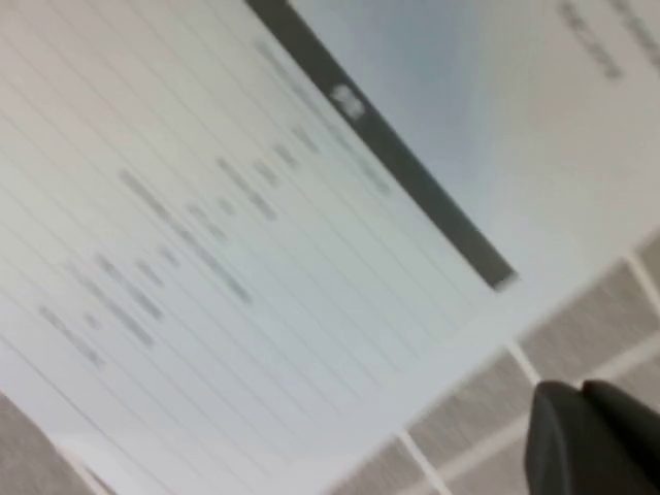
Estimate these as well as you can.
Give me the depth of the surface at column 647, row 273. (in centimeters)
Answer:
16.9 cm
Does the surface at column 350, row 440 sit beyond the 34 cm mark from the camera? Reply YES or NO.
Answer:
NO
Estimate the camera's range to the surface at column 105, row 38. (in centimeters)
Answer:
14.7 cm
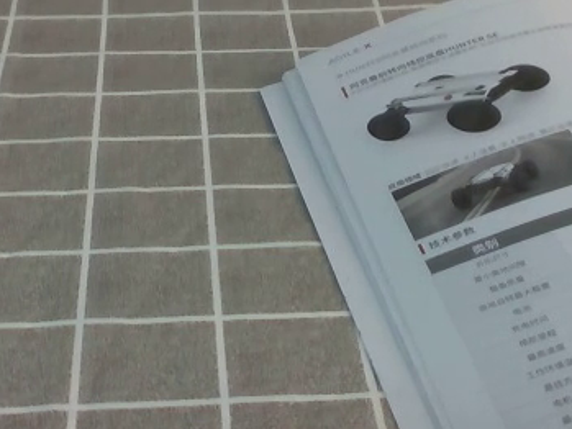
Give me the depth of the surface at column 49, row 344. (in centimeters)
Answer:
34.0 cm
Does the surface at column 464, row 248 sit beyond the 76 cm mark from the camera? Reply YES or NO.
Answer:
NO
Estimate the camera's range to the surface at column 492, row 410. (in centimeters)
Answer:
31.9 cm
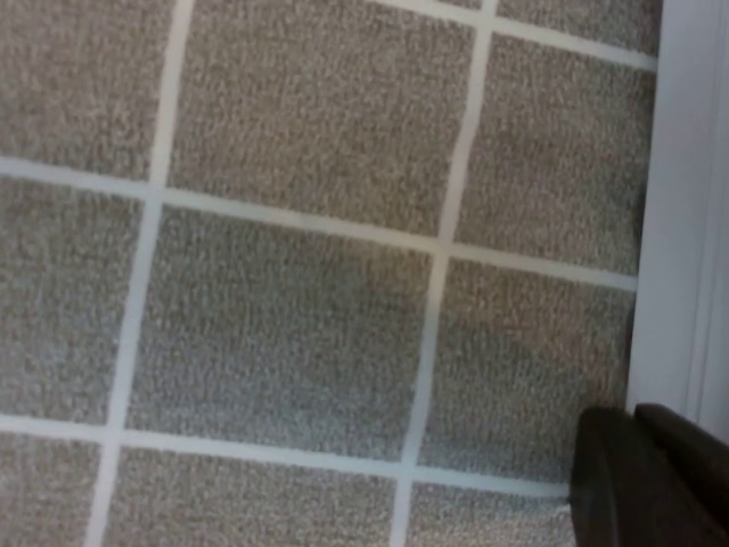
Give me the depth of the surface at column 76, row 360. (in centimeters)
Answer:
11.1 cm
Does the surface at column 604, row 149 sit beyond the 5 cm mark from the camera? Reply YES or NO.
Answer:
YES
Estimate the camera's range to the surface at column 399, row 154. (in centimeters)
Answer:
12.0 cm
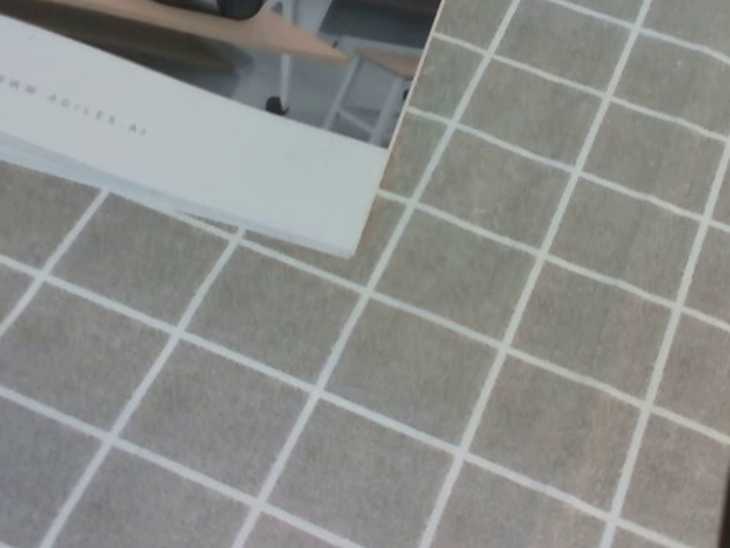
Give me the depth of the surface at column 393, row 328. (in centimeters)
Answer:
32.1 cm
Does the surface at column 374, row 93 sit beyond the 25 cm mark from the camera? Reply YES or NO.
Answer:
YES
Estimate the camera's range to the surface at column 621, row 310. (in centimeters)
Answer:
33.0 cm
